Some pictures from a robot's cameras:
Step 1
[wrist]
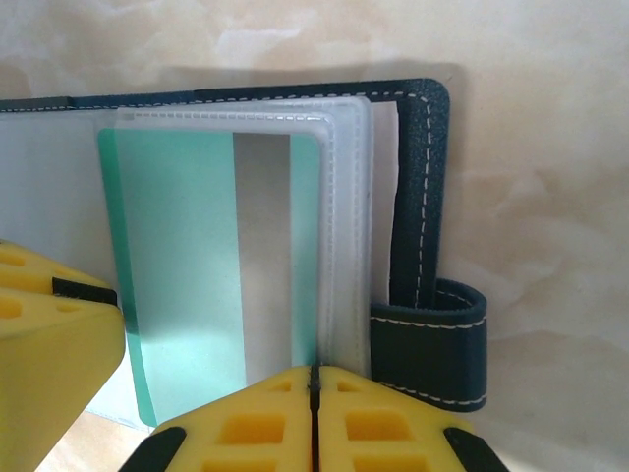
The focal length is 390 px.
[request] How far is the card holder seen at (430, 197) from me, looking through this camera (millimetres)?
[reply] Maybe 77 mm.
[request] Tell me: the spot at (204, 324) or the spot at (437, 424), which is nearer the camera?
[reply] I'd say the spot at (437, 424).
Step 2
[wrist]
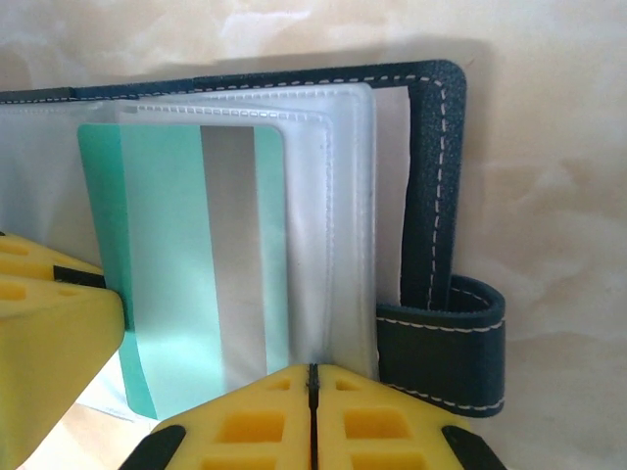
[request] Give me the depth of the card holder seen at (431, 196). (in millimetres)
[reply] 74 mm or so.
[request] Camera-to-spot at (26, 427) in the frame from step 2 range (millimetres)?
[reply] Close to 76 mm.
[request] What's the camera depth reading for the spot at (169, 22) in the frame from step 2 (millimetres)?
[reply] I'd estimate 93 mm.
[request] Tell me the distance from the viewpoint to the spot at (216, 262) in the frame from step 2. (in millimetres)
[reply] Approximately 90 mm.
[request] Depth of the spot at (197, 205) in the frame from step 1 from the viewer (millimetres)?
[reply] The camera is 90 mm from the spot at (197, 205) in the frame from step 1.
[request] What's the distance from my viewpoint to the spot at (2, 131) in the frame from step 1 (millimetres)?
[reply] It's roughly 119 mm from the lens.
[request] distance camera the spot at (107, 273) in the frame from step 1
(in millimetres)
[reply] 109 mm or so.
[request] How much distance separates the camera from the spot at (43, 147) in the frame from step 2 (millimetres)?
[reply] Depth: 111 mm.
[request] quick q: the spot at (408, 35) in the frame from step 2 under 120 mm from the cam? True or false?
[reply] True.
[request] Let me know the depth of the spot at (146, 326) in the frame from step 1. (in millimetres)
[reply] Maybe 106 mm.
